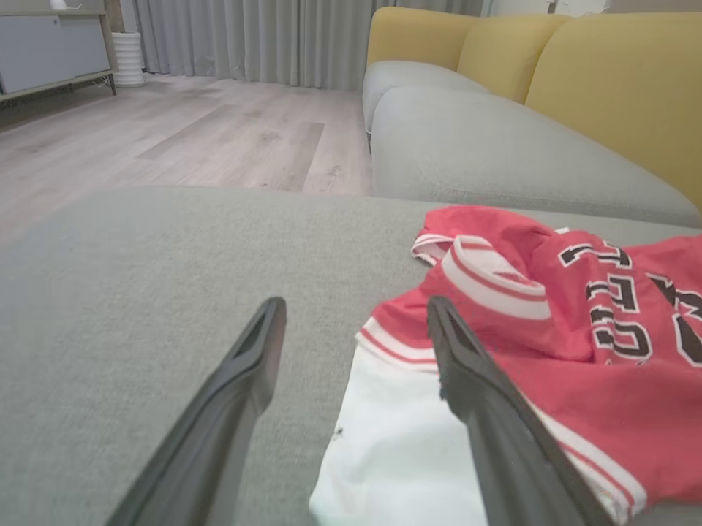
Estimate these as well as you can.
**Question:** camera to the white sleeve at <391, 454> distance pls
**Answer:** It's about 15.9 centimetres away.

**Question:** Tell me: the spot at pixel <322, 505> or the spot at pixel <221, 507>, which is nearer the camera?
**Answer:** The nearer one is the spot at pixel <221, 507>.

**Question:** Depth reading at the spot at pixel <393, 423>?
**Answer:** About 17.1 centimetres.

